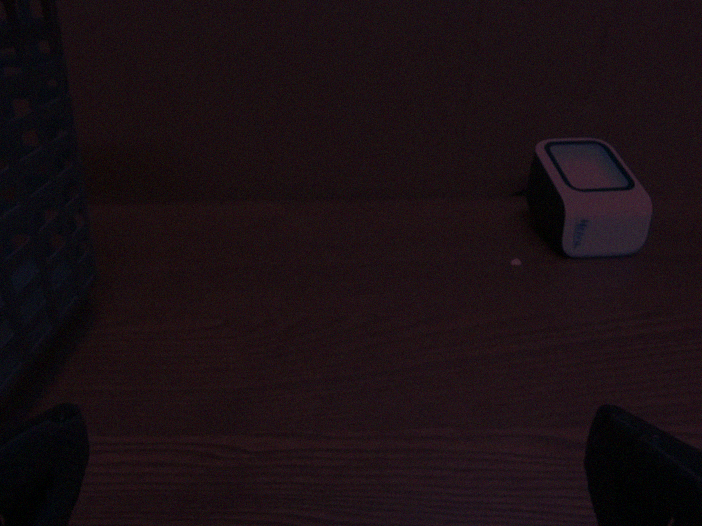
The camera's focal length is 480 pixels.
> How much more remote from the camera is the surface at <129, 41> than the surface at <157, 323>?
134 mm
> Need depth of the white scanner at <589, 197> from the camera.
472 mm
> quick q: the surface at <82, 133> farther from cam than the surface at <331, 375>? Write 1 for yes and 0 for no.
1
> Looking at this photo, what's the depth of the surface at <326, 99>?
571 mm
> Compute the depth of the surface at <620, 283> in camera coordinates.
455 mm
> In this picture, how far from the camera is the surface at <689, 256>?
498 mm
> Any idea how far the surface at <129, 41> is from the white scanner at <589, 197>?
528 mm
